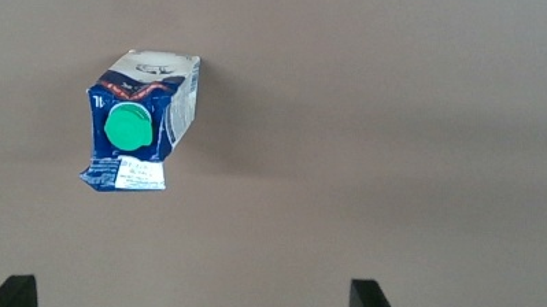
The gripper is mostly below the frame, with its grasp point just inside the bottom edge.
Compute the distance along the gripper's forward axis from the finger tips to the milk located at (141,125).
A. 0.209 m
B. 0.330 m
A
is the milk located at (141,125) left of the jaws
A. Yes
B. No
A
